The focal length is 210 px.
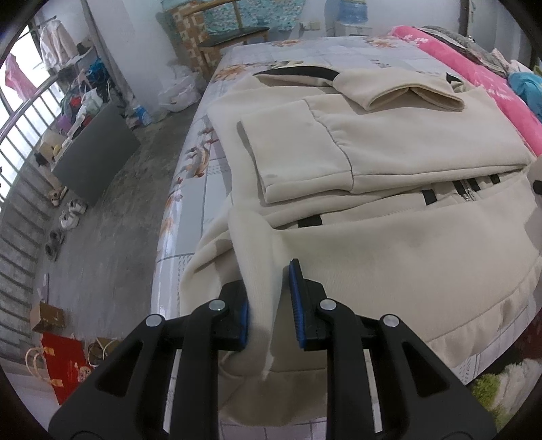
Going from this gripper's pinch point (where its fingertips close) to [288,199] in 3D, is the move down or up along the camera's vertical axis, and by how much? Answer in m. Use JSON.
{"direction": "up", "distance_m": 0.046}

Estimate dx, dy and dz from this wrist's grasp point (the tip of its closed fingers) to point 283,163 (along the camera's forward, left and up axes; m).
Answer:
(0.020, -0.008, 0.073)

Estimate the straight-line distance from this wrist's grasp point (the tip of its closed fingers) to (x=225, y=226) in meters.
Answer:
0.04

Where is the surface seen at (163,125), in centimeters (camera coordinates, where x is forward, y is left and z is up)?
(118.9, 74.4, 62.1)

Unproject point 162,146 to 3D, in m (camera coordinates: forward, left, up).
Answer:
(1.058, 0.651, 0.412)

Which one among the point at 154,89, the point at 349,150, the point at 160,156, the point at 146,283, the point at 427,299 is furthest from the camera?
the point at 154,89

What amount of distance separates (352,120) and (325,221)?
0.331ft

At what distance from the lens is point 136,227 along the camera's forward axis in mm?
794

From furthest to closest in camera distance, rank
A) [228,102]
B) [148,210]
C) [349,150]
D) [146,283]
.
1. [148,210]
2. [146,283]
3. [228,102]
4. [349,150]

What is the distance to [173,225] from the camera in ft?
0.55

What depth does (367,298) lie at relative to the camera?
4.17 inches

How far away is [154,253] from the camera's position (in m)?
0.72

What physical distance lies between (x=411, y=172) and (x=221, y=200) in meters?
0.15

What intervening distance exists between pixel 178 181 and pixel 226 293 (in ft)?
0.49

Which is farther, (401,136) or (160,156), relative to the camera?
(160,156)

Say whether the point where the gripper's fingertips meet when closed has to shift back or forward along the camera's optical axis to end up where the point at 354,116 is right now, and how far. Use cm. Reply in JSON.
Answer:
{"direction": "forward", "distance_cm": 4.0}

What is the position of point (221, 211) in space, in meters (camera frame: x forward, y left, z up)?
(0.157, 0.039, 0.003)

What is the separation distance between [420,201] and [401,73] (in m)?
0.17

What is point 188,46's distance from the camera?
1.16 m

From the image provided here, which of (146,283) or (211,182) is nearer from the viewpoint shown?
(211,182)

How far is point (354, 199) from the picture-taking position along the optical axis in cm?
13.6

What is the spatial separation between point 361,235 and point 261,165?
87 millimetres

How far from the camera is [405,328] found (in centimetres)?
6.0

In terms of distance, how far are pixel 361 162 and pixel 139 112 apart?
64.63 inches

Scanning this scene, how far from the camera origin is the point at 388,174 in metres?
0.13

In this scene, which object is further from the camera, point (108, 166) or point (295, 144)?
point (108, 166)

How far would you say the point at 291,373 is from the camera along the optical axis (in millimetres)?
97
